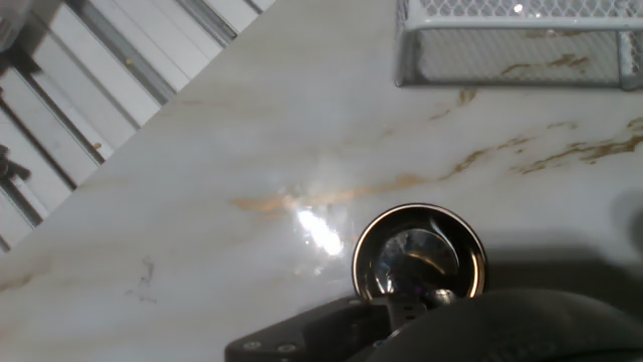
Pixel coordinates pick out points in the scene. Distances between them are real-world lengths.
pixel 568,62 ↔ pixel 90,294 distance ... 26.4 cm
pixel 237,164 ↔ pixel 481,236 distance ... 12.5 cm
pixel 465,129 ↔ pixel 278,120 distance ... 9.4 cm
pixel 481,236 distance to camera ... 21.8 cm
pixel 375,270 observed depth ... 21.0 cm
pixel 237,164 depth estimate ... 23.2 cm
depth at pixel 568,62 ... 22.7 cm
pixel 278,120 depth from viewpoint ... 23.4 cm
